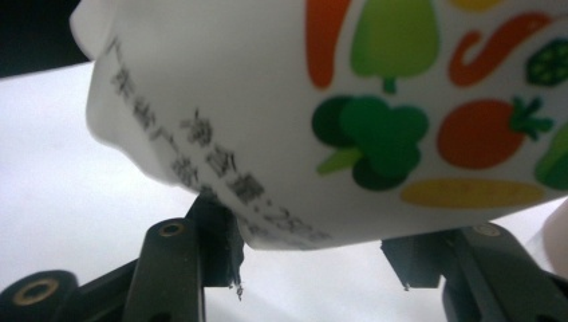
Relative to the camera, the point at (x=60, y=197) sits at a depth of 0.183 metres.
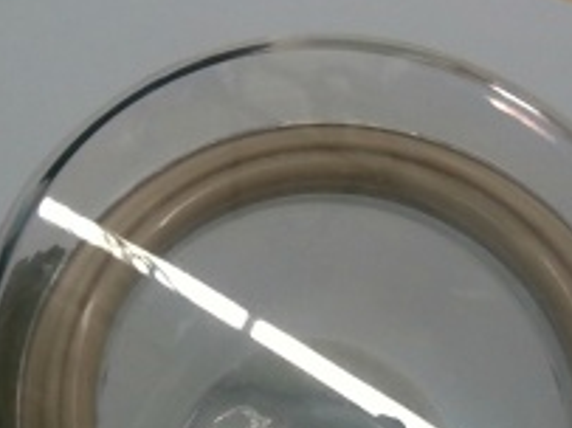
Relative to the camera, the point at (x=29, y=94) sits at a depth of 0.231 metres.
